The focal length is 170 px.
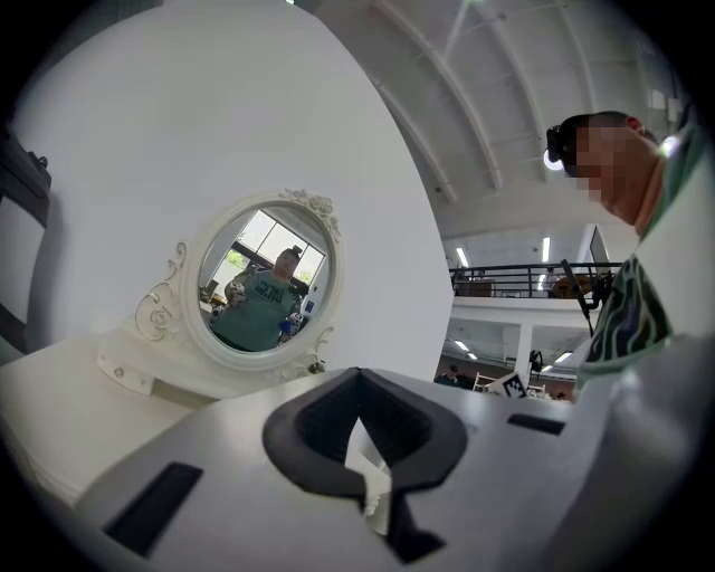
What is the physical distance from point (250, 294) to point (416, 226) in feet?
3.861

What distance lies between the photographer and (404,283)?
1092 mm

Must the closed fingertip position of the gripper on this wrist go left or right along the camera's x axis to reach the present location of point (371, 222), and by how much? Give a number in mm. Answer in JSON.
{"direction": "right", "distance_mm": 61}

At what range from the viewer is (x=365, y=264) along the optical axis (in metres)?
0.852

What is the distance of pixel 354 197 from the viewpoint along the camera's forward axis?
2.660 ft

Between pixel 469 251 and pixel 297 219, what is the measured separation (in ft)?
17.929

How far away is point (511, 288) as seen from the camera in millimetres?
3147

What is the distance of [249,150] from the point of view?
0.470 metres

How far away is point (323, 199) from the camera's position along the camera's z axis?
62.3cm

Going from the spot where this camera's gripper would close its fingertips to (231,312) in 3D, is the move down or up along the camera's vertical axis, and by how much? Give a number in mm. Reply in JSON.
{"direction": "down", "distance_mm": 35}

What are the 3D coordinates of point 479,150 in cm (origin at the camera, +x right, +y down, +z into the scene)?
(299.4, -335.3, 296.5)

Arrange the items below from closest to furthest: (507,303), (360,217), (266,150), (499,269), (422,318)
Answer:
(266,150) < (360,217) < (422,318) < (507,303) < (499,269)

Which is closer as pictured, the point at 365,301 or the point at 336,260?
the point at 336,260

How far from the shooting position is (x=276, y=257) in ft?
1.900

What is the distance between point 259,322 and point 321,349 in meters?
0.259

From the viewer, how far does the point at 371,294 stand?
0.874 m

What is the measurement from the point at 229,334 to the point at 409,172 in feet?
5.120

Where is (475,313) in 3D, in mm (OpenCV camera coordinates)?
(2480, 603, 3156)

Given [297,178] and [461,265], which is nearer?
[297,178]

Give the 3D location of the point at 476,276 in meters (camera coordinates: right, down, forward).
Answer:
(2.837, -0.210, 3.592)

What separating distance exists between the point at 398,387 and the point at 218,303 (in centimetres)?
59.1

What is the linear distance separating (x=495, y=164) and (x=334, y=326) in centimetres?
534.1

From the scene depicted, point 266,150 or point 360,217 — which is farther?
point 360,217

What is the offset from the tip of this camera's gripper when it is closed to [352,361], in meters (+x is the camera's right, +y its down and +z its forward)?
(-0.040, 0.318, 0.667)

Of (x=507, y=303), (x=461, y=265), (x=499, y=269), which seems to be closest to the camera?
(x=507, y=303)

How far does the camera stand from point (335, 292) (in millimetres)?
686

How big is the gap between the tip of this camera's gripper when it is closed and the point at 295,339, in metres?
0.561
